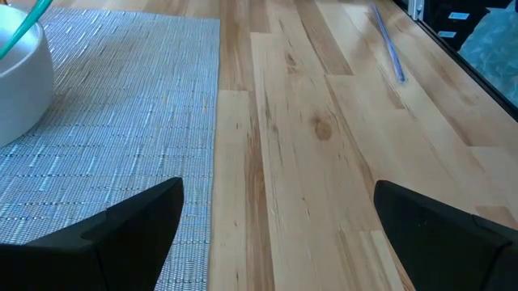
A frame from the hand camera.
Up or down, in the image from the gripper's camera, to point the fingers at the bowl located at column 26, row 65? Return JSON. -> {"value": "up"}
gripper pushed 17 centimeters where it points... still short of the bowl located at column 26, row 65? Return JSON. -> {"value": false}
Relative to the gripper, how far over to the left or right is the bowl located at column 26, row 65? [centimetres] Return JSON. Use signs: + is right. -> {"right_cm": -17.2}
